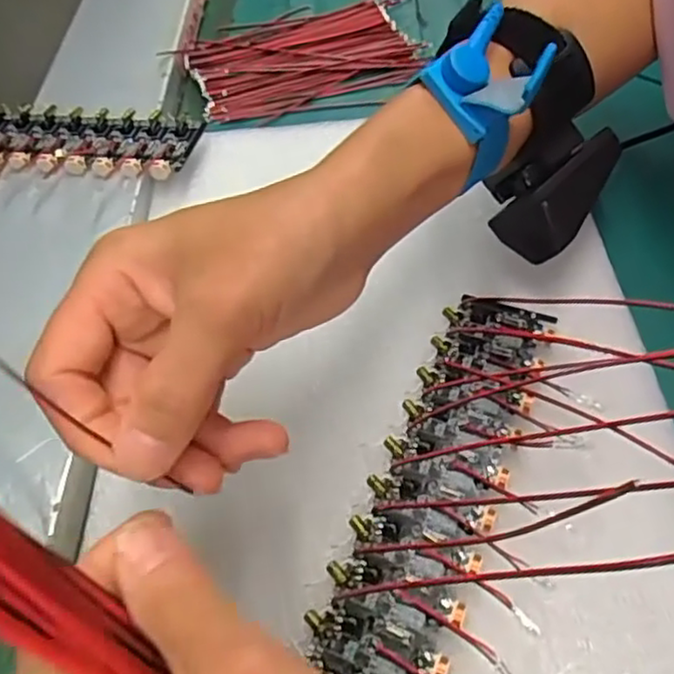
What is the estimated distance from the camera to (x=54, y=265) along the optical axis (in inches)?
12.91

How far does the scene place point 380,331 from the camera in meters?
0.298

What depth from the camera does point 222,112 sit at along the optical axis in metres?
0.403

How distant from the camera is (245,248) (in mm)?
185

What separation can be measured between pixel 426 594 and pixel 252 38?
351 millimetres

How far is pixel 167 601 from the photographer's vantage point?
16.9 cm

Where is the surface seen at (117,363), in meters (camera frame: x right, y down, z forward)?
(-0.063, 0.007, 0.205)

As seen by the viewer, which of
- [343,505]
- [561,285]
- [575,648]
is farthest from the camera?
[561,285]

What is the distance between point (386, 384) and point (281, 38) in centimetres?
26.0

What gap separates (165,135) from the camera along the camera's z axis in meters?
0.360

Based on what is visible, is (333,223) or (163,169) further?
(163,169)

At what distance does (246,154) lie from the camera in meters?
0.373

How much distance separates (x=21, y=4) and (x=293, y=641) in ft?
1.594

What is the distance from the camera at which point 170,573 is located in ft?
0.569

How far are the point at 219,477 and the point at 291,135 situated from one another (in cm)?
23.3

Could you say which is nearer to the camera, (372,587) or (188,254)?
(188,254)

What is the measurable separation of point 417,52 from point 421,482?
0.289m

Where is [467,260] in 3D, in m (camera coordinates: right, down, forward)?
(0.061, -0.035, 0.309)

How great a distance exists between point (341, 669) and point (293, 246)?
131 millimetres

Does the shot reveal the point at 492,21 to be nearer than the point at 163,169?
Yes

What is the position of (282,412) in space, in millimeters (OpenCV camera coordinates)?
(-20, 28, 274)

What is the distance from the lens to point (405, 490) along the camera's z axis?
0.823 feet

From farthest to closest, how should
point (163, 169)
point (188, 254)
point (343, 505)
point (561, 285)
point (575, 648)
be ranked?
1. point (163, 169)
2. point (561, 285)
3. point (343, 505)
4. point (575, 648)
5. point (188, 254)
